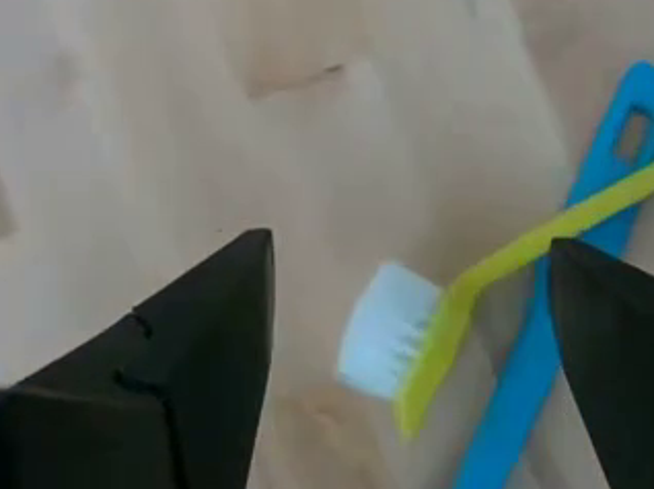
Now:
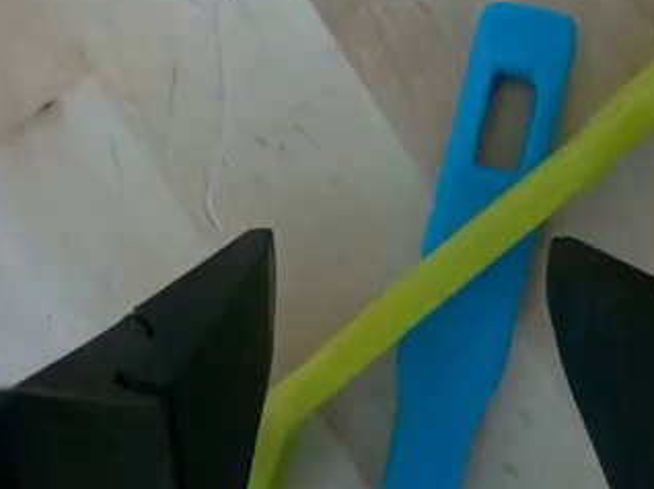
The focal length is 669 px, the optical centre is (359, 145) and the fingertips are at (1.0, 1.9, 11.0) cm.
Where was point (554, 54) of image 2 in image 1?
out of view
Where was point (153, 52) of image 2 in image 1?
[414, 50]
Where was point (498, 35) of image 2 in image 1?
[637, 83]
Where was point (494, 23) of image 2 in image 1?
[636, 74]
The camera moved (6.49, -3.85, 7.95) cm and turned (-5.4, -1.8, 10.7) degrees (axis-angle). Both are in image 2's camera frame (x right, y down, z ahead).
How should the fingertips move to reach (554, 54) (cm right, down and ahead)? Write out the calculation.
Same point in image 1: out of view, so can't triangulate
Depth ≈ 14.1 cm
Right of the camera = (x - centre x) * depth / focal length = (554 - 359) * 14.1 / 669 = 4.1 cm
Down from the camera = (y - centre y) * depth / focal length = (54 - 145) * 14.1 / 669 = -1.9 cm
From the fingertips = (right, down, depth) - fingertips = (4.1, -1.9, 14.1) - (1.0, 1.9, 11.0) = (3.1, -3.8, 3.1) cm
Would the fingertips close on that exact spot? no
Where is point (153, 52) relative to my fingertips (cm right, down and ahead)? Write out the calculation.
Same point in image 1: (414, 50)
Lens distortion: small
Without the rotation = (414, 50) rotated by (5.4, 1.8, -10.7) degrees = (411, -26)
Disparity in x = 411 - 153 = 258 px
Pixels from centre = 411 - 359 = 52 px
Depth = (focal length * move right - pixels from centre * move ahead) / disparity = (669 * 6.49 - 52 * 7.95) / 258 = (4341.81 - 413.4) / 258 = 3928.41 / 258 = 15.2 cm
Right of the camera = (x - centre x) * depth / focal length = (153 - 359) * 15.2 / 669 = -4.7 cm
Down from the camera = (y - centre y) * depth / focal length = (52 - 145) * 15.2 / 669 = -2.1 cm
From the fingertips = (right, down, depth) - fingertips = (-4.7, -2.1, 15.2) - (1.0, 1.9, 11.0) = (-5.7, -4.0, 4.2) cm
Would the fingertips close on that exact spot? no
